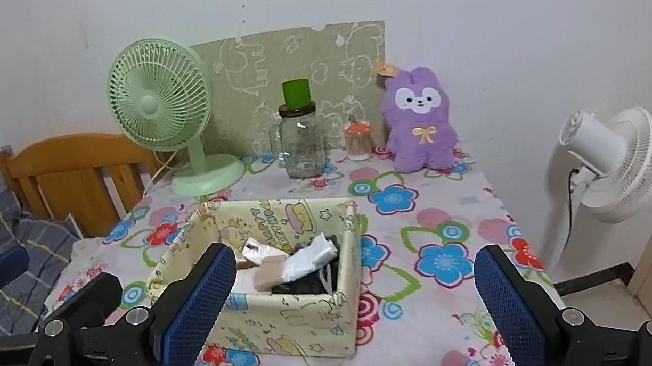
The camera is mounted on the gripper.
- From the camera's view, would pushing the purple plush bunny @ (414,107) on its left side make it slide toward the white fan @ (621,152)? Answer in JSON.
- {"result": "yes"}
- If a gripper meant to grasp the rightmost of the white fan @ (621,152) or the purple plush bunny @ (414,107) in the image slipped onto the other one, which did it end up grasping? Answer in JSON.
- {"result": "the purple plush bunny"}
